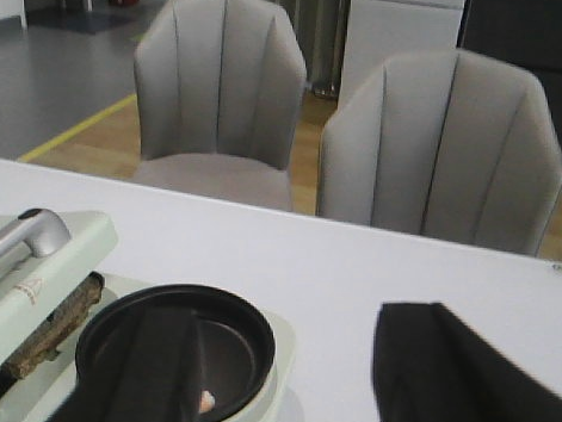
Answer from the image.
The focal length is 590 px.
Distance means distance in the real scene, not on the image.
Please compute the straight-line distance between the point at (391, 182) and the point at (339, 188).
13 centimeters.

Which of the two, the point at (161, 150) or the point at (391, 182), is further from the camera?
The point at (161, 150).

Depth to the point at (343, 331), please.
66 centimeters.

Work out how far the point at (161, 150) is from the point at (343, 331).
122 centimeters.

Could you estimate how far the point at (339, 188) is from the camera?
126 centimeters.

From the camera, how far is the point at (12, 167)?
95 centimeters.

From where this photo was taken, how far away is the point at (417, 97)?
125 centimeters.

